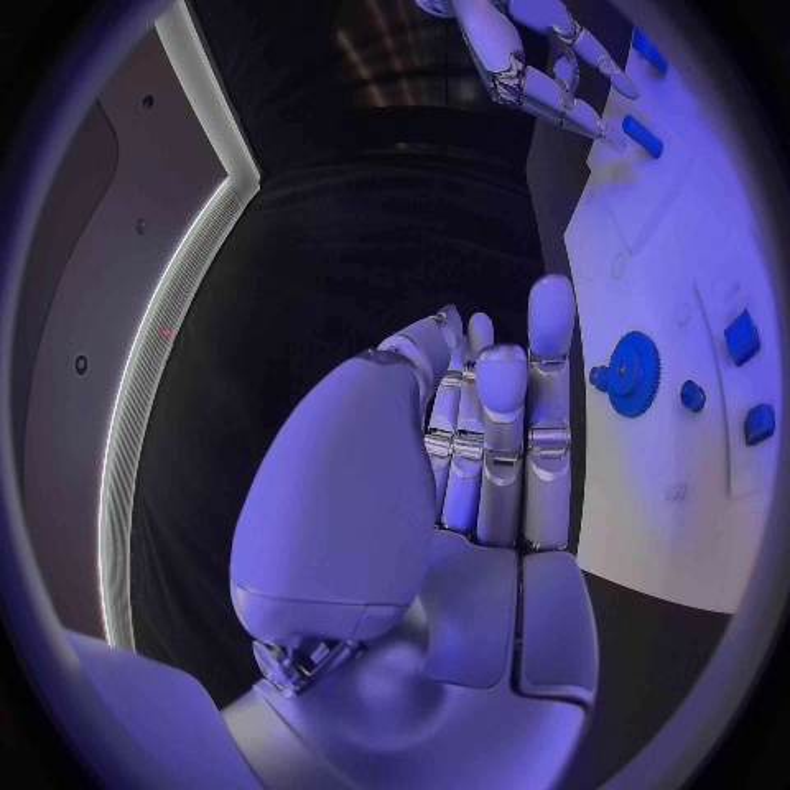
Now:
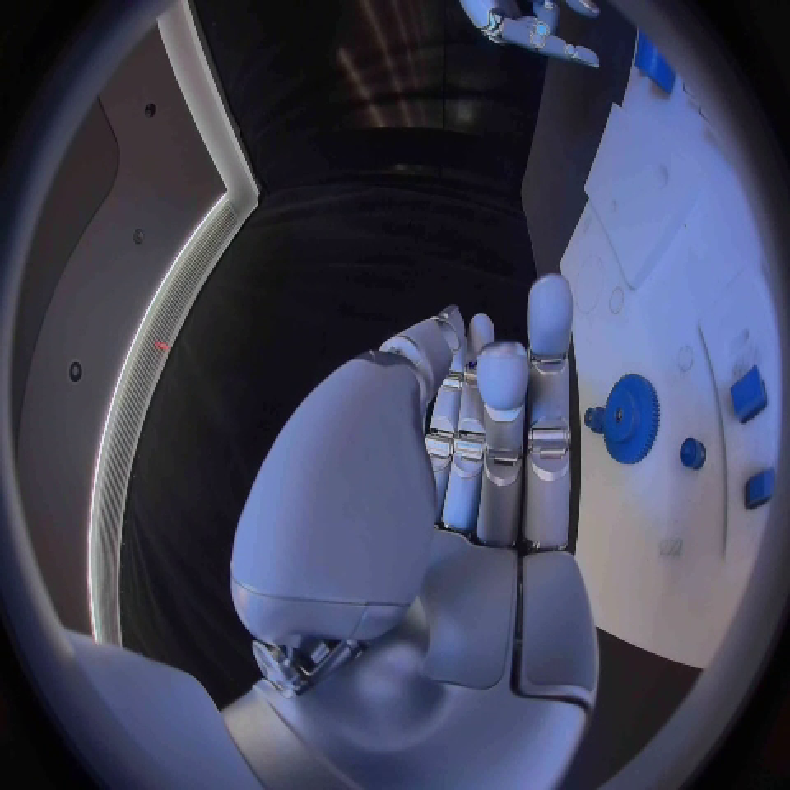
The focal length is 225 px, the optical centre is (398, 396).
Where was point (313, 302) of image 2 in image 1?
[318, 281]
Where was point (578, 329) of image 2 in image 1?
[583, 296]
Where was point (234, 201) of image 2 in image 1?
[235, 186]
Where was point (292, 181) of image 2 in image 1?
[292, 164]
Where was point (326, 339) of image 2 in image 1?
[332, 317]
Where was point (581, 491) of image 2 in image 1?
[588, 451]
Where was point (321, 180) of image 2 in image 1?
[322, 161]
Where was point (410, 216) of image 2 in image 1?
[413, 194]
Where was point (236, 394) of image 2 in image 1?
[242, 376]
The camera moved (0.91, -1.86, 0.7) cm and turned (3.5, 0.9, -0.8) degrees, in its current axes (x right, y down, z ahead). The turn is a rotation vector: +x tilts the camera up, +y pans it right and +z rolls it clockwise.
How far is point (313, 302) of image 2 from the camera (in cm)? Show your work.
Same point in image 1: (318, 281)
Lens distortion: too large to triangulate
Depth by eye ~ 78.3 cm
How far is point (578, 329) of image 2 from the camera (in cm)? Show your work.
Same point in image 1: (583, 296)
Lens distortion: too large to triangulate
Depth by eye ~ 23.1 cm
